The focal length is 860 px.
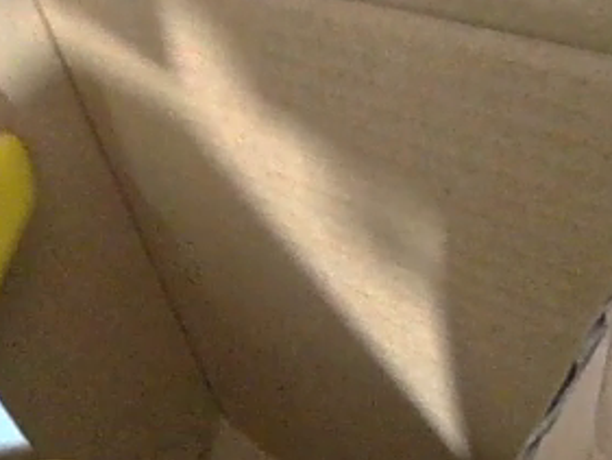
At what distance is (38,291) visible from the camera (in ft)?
0.617

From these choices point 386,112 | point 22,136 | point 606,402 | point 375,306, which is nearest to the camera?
point 606,402

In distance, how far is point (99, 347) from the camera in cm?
20.3

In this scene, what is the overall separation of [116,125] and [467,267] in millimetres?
87

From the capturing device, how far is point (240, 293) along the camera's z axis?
17.5cm

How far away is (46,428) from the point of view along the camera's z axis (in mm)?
203

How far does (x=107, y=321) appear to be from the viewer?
7.93 inches

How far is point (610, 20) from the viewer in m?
0.075

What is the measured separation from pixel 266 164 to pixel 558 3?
2.57 inches

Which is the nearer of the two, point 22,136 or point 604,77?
point 604,77

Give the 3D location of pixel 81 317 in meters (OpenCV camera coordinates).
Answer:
(-0.051, 0.019, 0.197)

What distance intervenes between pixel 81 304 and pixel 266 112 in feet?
0.294

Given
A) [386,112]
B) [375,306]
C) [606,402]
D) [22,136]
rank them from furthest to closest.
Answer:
[22,136] > [375,306] > [386,112] > [606,402]

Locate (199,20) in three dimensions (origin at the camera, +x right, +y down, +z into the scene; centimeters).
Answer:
(-1.6, -3.1, 12.4)

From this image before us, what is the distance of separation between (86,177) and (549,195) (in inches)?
4.59

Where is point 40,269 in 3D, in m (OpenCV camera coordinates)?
(-0.057, 0.008, 0.186)

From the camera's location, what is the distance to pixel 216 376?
0.718 ft

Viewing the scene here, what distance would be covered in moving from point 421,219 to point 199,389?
0.128m

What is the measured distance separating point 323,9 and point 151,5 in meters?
0.040

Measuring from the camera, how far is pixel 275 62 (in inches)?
4.58

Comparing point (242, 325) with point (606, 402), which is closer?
point (606, 402)

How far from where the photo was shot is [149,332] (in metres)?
0.210
